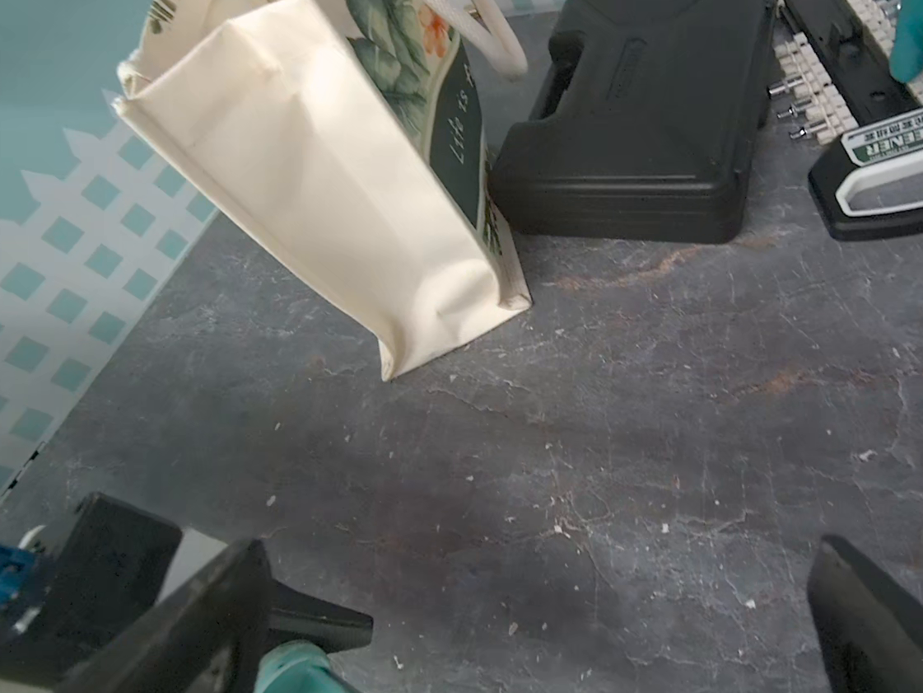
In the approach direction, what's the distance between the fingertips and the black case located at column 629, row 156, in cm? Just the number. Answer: 31.9
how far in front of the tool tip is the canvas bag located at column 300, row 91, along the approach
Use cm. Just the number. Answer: 24.5
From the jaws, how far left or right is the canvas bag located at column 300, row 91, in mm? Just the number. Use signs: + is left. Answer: 134
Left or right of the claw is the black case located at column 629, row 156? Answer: right
